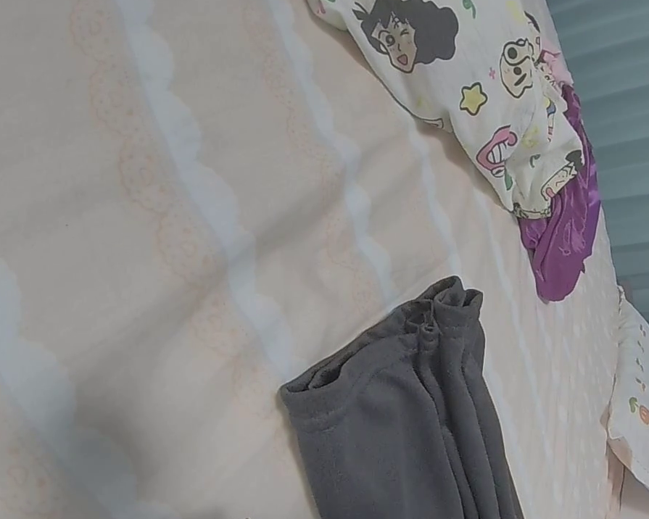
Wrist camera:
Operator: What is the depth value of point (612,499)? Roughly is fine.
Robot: 26 inches.
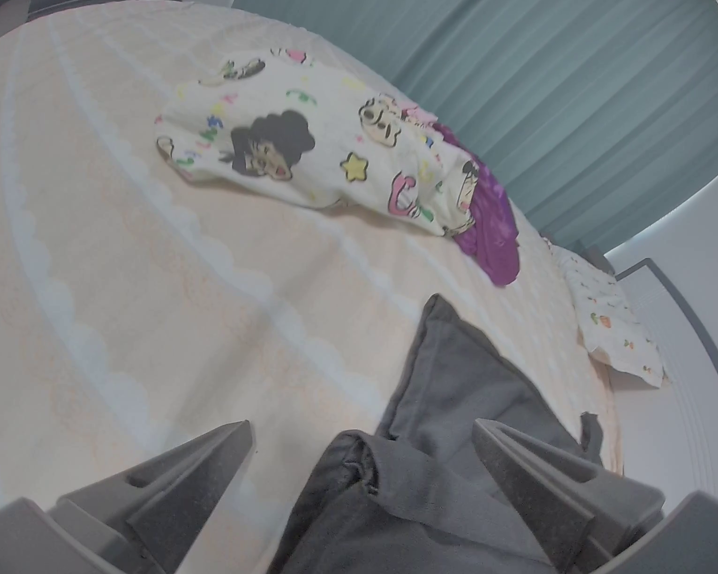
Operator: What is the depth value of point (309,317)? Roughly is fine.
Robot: 5 inches.
